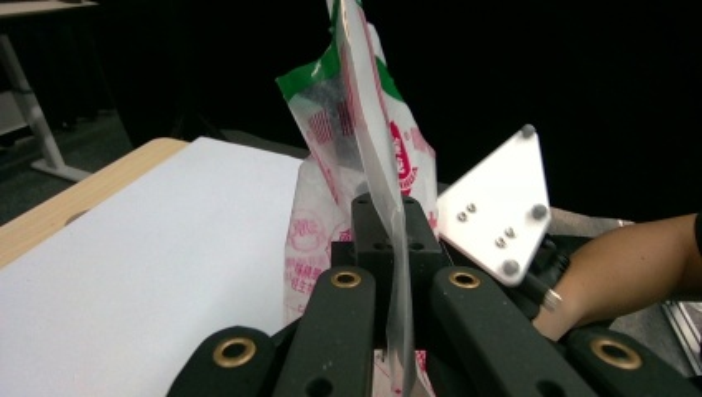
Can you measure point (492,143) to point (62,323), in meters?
1.330
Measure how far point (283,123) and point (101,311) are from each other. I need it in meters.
1.329
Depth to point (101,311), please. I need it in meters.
0.366
